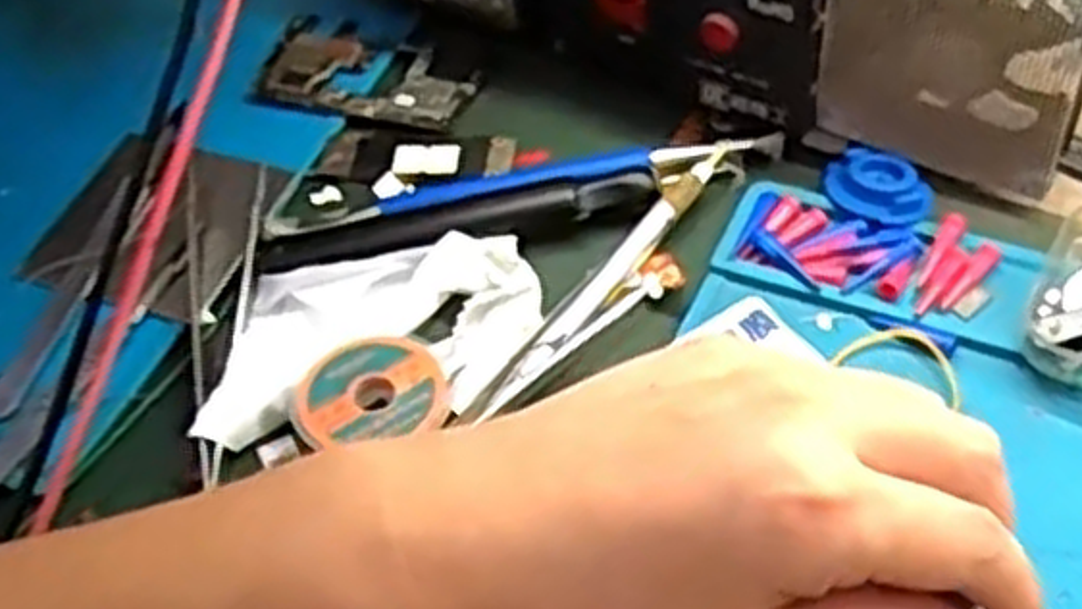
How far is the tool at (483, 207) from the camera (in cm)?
42.2
